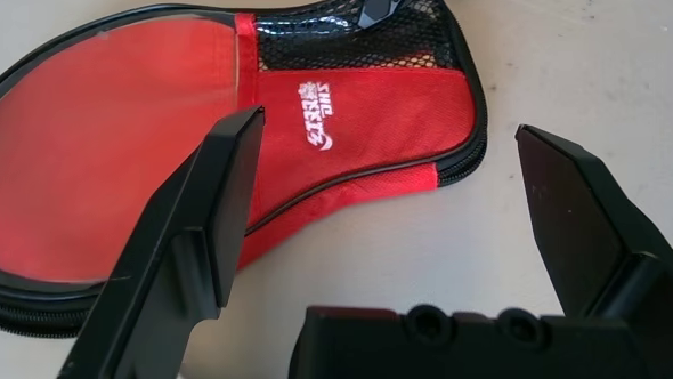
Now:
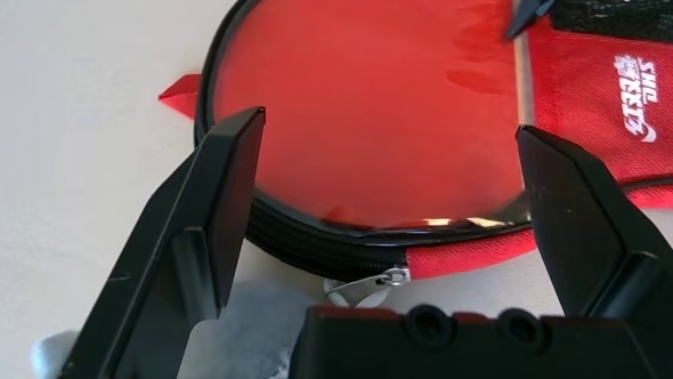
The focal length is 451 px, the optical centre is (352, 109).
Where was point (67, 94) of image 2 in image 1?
out of view
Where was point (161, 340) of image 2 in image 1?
on the gripper
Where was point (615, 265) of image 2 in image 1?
on the gripper
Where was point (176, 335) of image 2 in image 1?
on the gripper
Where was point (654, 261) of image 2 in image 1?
on the gripper
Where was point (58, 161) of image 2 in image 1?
out of view
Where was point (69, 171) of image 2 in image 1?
out of view
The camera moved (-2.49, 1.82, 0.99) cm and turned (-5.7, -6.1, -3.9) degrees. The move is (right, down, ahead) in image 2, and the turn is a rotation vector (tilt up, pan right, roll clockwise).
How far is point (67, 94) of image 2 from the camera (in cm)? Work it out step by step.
Same point in image 1: out of view, so can't triangulate
Depth by eye ≈ 25.8 cm
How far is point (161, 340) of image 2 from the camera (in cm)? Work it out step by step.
Same point in image 1: it moves with the camera, so can't triangulate
Depth by eye ≈ 7.1 cm
